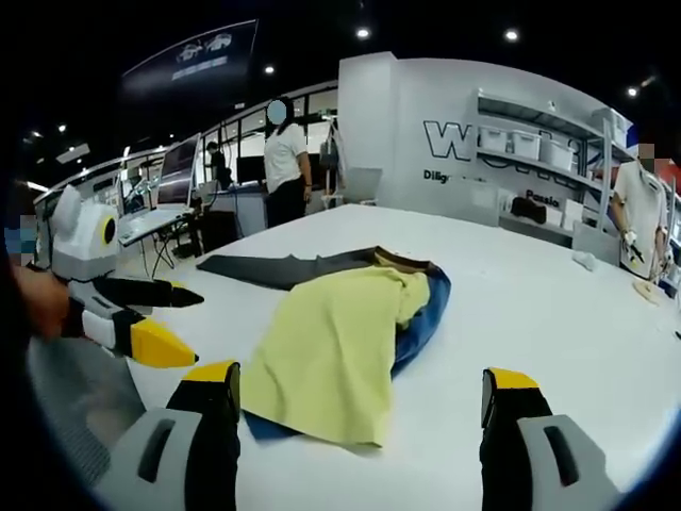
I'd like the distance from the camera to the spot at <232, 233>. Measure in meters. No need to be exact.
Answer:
2.37
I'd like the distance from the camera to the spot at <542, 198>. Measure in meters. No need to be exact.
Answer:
1.83
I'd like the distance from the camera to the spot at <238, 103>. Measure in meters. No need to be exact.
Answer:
3.43
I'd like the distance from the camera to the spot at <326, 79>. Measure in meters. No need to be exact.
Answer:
2.70
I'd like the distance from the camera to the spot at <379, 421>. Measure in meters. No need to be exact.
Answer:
0.17
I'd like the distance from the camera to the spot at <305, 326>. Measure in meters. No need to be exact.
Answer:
0.30
